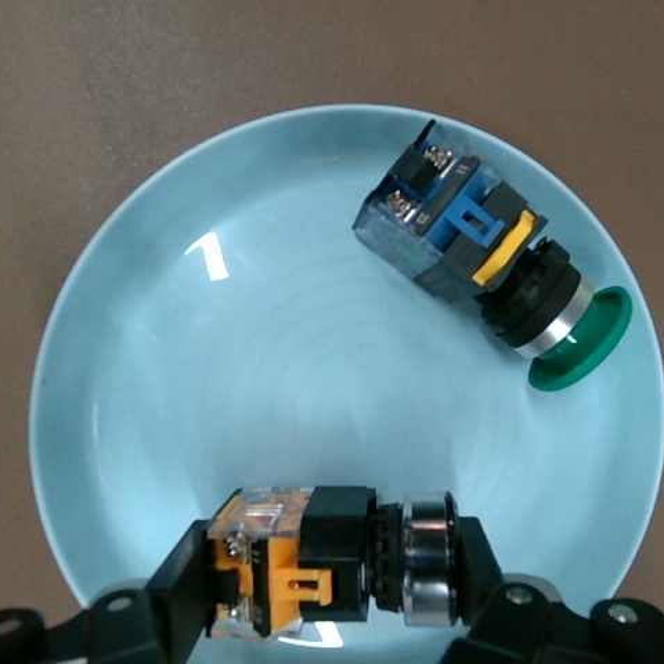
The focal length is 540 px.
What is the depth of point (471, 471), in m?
0.18
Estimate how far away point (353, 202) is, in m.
0.17
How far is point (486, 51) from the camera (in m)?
0.18
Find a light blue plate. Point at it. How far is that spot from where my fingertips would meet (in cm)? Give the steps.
Where the fingertips would meet: at (337, 540), depth: about 16.4 cm
Light blue plate: at (230, 346), depth: about 16.7 cm
Forward = object depth - fingertip depth = 16.7 - 16.4 = 0.3 cm
Right of the fingertips: about -3.4 cm
Down from the fingertips: about -6.0 cm
Total distance = sqrt(forward^2 + right^2 + down^2) = sqrt(0.3^2 + (-3.4)^2 + (-6.0)^2) = 6.9 cm
